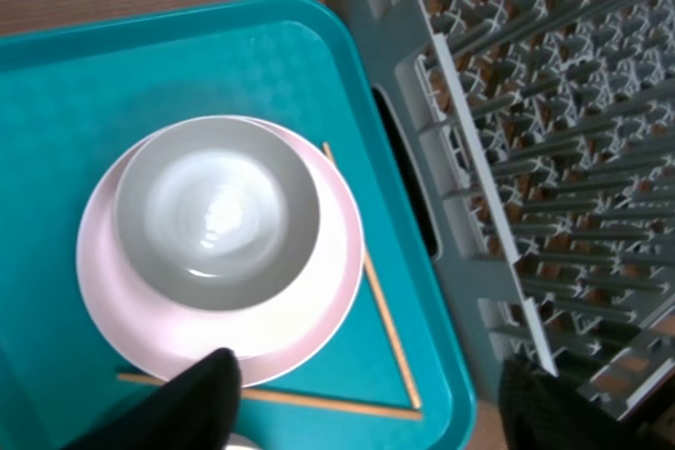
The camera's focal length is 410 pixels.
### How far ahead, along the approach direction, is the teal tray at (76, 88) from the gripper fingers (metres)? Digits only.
0.200

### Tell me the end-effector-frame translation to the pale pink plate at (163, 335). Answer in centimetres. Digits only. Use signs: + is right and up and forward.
-13.9, -11.2, 13.9

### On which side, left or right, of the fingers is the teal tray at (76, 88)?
left

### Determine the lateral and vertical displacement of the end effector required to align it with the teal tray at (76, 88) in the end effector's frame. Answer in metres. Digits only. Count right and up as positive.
-0.189, 0.038

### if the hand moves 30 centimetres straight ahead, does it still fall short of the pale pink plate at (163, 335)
Nope.

